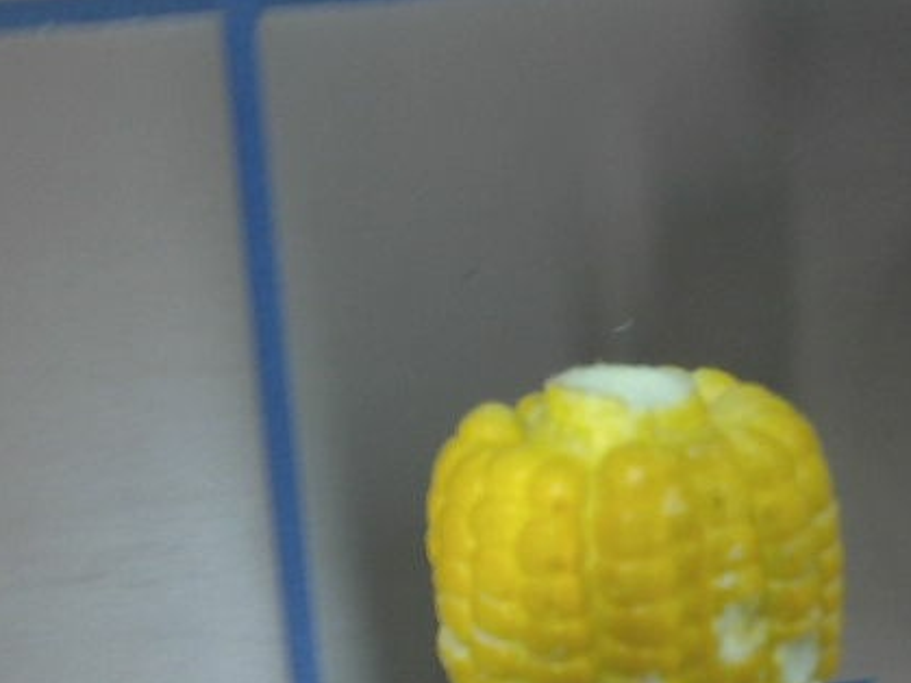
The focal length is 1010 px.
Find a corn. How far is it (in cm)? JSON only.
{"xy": [633, 542], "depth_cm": 10.8}
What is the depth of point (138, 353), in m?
0.310
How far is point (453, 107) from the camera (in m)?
0.308
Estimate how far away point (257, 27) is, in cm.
30.1
